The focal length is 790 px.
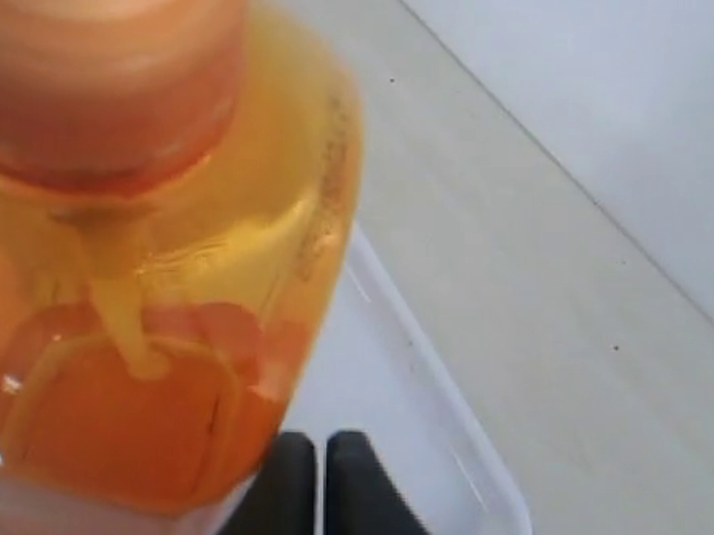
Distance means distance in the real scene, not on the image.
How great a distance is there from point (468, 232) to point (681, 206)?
91mm

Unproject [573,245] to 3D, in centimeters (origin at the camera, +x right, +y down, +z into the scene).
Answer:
(9.8, -1.0, 36.4)

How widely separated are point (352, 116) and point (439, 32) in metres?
0.07

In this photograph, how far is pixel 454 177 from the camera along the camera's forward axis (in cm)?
36.8

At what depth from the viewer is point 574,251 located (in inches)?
14.29

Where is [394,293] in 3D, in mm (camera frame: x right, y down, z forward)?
(16, 11, 331)

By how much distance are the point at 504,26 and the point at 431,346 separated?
0.16 m

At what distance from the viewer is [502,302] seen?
1.121 ft

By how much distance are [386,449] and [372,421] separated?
12 mm

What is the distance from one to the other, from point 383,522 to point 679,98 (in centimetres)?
28.4

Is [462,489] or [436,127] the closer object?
[462,489]

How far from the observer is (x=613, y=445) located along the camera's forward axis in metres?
0.32

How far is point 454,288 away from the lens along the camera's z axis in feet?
1.11

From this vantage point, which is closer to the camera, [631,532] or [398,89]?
[631,532]

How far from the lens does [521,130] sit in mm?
392

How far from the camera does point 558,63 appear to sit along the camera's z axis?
36.3 cm

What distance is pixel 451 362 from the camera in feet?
1.06

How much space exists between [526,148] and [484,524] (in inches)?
7.16

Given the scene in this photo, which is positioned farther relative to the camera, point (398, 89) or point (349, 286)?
point (398, 89)

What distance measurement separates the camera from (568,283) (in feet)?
1.16

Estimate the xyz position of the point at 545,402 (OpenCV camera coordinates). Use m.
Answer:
(0.076, 0.055, 0.323)
